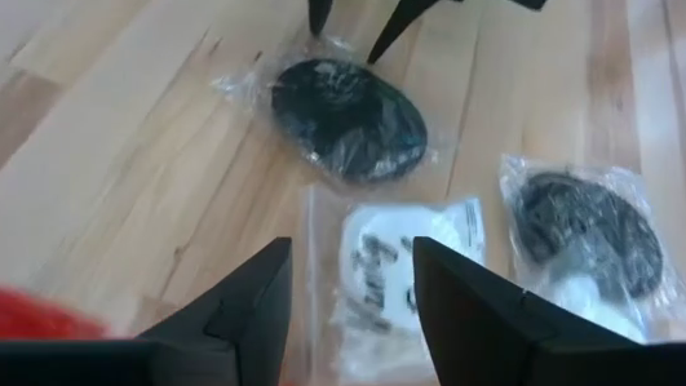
Measure how far the spot at pixel x=75, y=319 and the sachet @ x=402, y=271 are from each other. (in centimeters) Answer in JSON. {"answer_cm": 12.9}
Measure how far the spot at pixel x=549, y=40 and the spot at pixel x=207, y=223 are from each other. (in centimeters) Answer in JSON. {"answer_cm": 30.6}
Measure how far the spot at pixel x=131, y=149 and the spot at pixel x=589, y=25 are from each other. (in centimeters) Answer in JSON. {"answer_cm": 38.0}
Measure how far the spot at pixel x=244, y=105 and the spot at pixel x=133, y=195 are from each other. (in centimeters) Answer in JSON. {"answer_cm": 8.2}
What depth would a depth sensor at the camera report for the sachet @ x=402, y=271 (centimeters)? Answer in JSON. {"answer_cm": 19.3}
